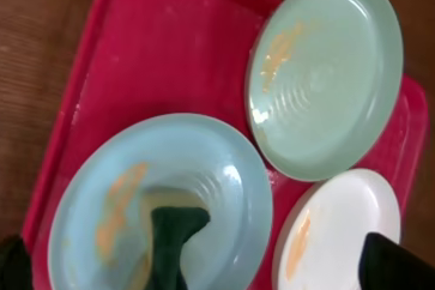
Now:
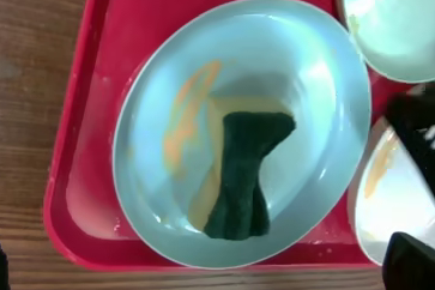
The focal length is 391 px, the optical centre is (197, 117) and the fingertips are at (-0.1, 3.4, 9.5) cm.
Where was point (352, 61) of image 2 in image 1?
[255, 165]
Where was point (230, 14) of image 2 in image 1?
[156, 126]
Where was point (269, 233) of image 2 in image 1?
out of view
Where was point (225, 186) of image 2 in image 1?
[155, 271]
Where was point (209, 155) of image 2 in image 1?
[141, 244]
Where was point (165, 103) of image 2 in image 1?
[98, 198]
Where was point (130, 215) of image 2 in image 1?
out of view
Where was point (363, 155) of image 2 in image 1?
[269, 243]
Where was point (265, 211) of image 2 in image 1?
out of view
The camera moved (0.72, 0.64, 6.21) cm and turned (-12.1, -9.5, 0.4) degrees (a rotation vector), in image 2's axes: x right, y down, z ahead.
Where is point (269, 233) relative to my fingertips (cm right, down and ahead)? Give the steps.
Match in image 1: out of view, so can't triangulate
Depth by eye ≈ 29.1 cm
Right of the camera = (x - centre x) · depth / focal length = (269 - 197) · 29.1 / 391 = 5.4 cm
Down from the camera = (y - centre y) · depth / focal length = (233 - 117) · 29.1 / 391 = 8.6 cm
Offset = (right, down, depth) - fingertips = (5.4, 8.6, 29.1) - (-0.1, 3.4, 9.5) = (5.5, 5.2, 19.6) cm
Between the fingers? no
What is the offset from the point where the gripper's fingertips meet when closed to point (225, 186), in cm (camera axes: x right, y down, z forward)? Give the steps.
Match in image 1: (155, 271)
Lens distortion: small
Corrected for the turn = (155, 271) rotated by (12.1, 9.5, -0.4) degrees = (222, 181)
Disparity in y = 181 - 186 = -5 px, too small to triangulate
Depth by eye ≈ 26.4 cm
Right of the camera = (x - centre x) · depth / focal length = (225 - 197) · 26.4 / 391 = 1.9 cm
Down from the camera = (y - centre y) · depth / focal length = (186 - 117) · 26.4 / 391 = 4.7 cm
Offset = (right, down, depth) - fingertips = (1.9, 4.7, 26.4) - (-0.1, 3.4, 9.5) = (2.0, 1.3, 16.9) cm
Between the fingers? no
